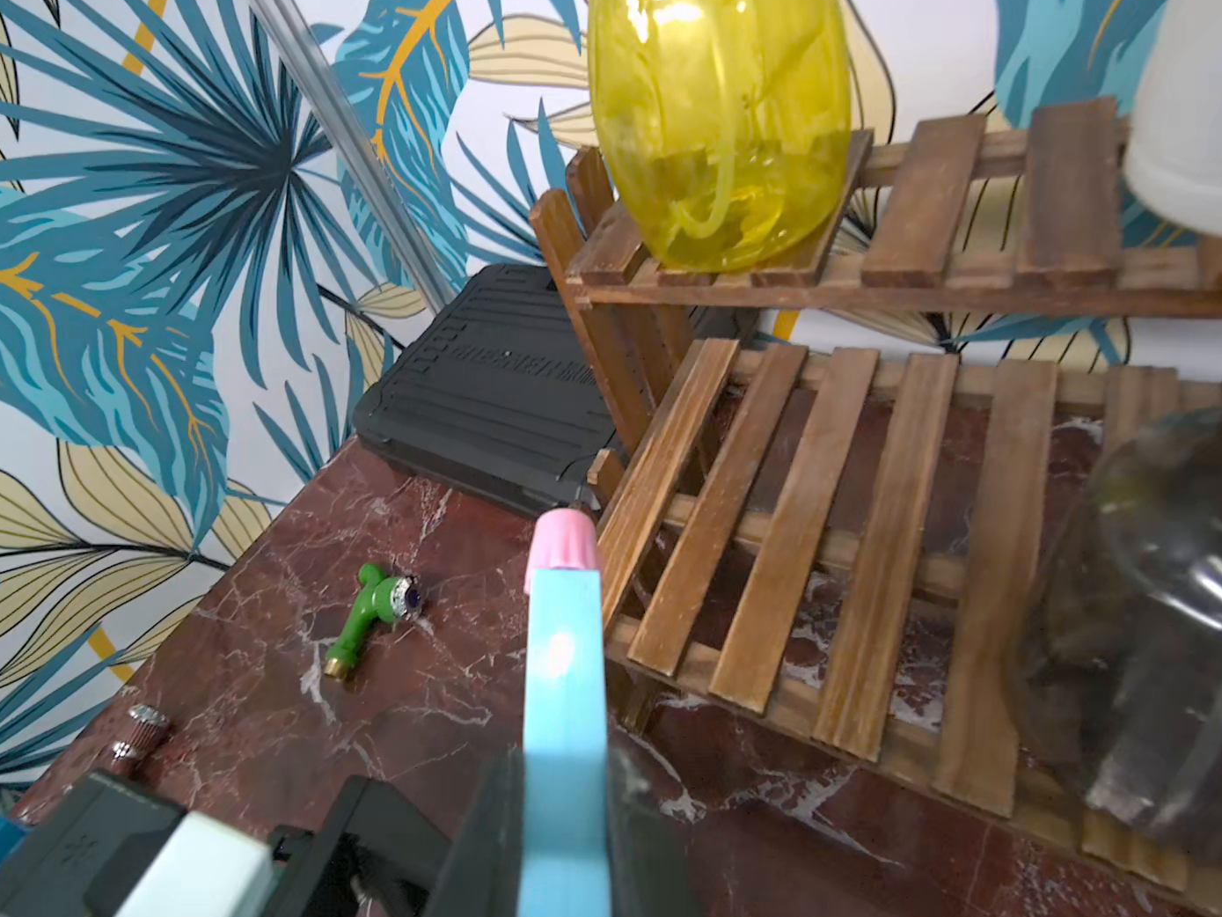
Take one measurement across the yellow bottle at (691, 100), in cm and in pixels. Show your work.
Actual size ~ 8.9 cm
Edge pixels: (593, 100), (850, 100)
Size in the image = 850 - 593 = 257 px
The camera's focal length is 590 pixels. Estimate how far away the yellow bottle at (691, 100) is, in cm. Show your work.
Depth = focal length * actual size / size in the image = 590 * 8.9 / 257 = 20.4 cm
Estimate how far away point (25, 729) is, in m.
0.63
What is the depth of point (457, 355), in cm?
65.0
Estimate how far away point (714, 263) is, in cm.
23.4
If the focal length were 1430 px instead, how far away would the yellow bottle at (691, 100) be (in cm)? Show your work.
Depth = focal length * actual size / size in the image = 1430 * 8.9 / 257 = 49.5 cm
